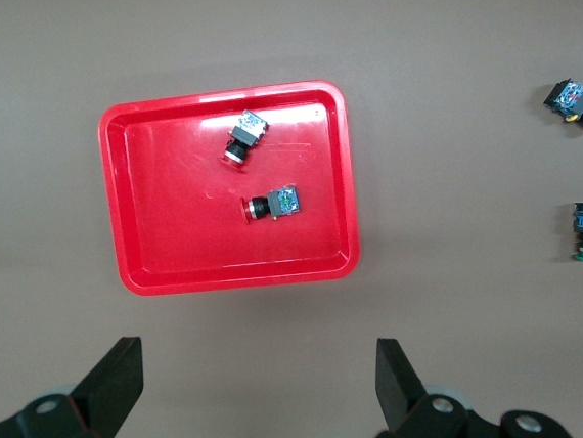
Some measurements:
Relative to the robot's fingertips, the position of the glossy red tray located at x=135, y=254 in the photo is higher.
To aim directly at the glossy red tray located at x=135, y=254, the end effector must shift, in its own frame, down.
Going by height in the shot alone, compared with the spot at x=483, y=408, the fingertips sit higher.
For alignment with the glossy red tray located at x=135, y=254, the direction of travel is left.
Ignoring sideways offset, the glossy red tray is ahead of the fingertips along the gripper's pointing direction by 39 cm.
